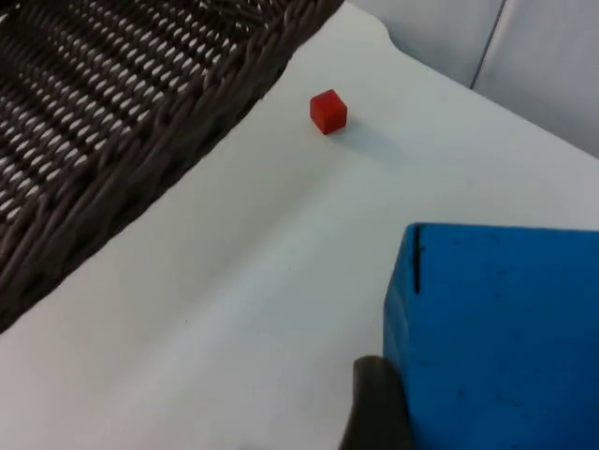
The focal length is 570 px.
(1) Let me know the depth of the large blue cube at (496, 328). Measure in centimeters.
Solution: Maybe 9.8 cm.
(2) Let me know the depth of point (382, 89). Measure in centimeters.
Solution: Maybe 63.7 cm.
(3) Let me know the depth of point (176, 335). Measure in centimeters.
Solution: Maybe 48.7 cm.
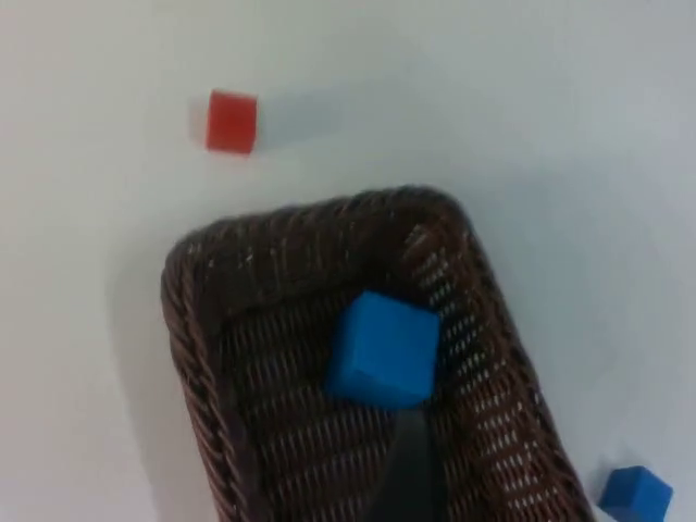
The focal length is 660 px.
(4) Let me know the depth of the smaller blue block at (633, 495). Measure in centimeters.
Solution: Maybe 42.7 cm.
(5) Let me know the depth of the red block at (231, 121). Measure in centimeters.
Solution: Maybe 42.3 cm.
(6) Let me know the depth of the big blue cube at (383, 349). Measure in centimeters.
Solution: Maybe 36.4 cm.
